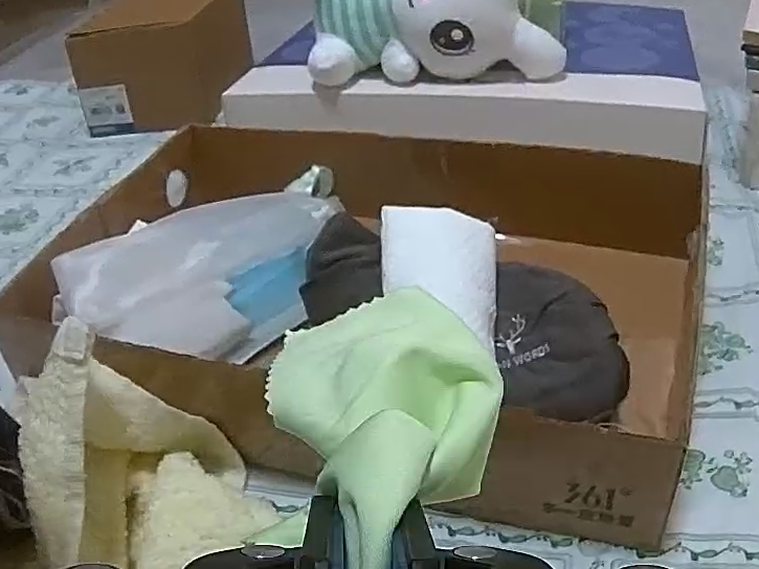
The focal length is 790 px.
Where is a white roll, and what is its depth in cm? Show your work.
Location: (434, 263)
Endpoints: (382, 281), (496, 281)
Size in the image = 496 - 382 = 114 px
Actual size ≈ 5.3 cm
Depth = focal length × actual size / size in the image = 790 × 5.3 / 114 = 36.7 cm
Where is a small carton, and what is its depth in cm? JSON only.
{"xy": [156, 51], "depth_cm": 63.0}
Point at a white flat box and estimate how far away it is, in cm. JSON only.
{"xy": [468, 97], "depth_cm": 52.0}
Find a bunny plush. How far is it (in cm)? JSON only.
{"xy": [439, 4], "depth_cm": 50.3}
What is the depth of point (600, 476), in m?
0.273
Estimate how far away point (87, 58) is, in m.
0.640
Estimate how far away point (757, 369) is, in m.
0.358
